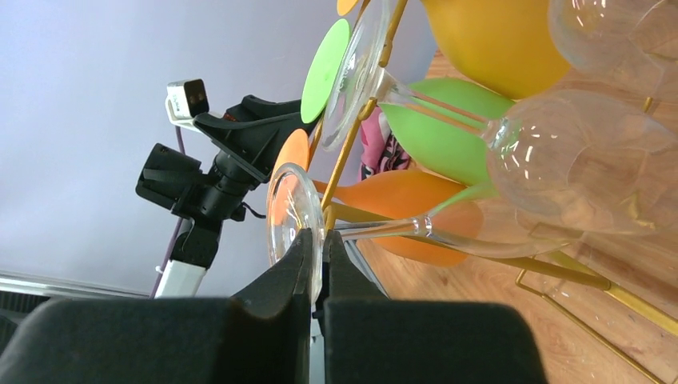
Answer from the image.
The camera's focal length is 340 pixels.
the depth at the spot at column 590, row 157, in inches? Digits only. 6.5
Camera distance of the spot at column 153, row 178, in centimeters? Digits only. 41.8
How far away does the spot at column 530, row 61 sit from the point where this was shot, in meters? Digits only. 0.229
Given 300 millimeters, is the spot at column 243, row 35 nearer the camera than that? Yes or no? No.
